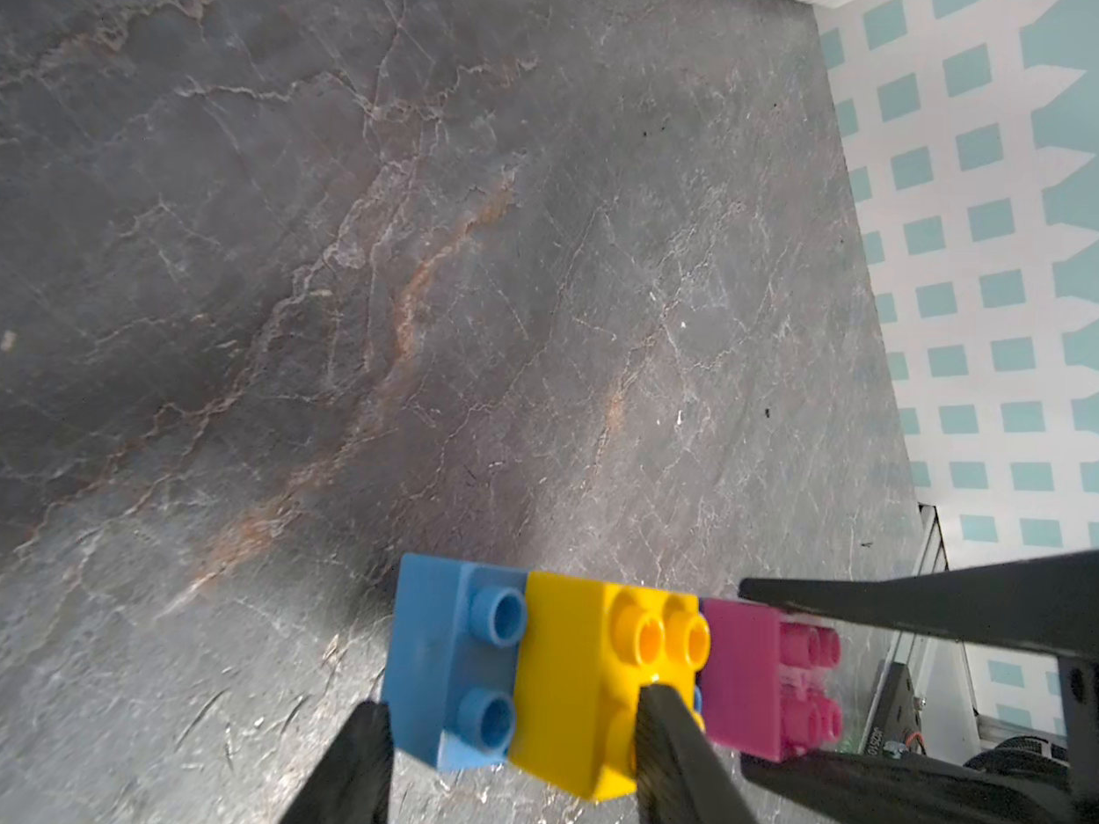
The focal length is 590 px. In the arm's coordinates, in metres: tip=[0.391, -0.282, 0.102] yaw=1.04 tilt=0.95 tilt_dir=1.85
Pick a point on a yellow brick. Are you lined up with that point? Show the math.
Yellow brick: at (575, 674)
Spot straight below the gripper: (505, 735)
Error right in the picture ≈ 0.010 m
Error up in the picture ≈ 0.008 m
Picture right, in the arm's axes = (cos(yaw), sin(yaw)) = (cos(1.04), sin(1.04)) = (0.506, 0.862)
Picture up, in the arm's axes = (-sin(yaw), cos(yaw)) = (-0.862, 0.506)
Move = error right × picture right + error up × picture up = 0.010 × (0.506, 0.862) + 0.008 × (-0.862, 0.506) = (-0.002, 0.013) m
New position = tip + move = (0.391, -0.282) + (-0.002, 0.013) = (0.389, -0.269) m
Distance to move = √((-0.002)² + 0.013²) = 0.013 m
Lined up (within 0.02 m)? 0.013 < 0.02, so yes
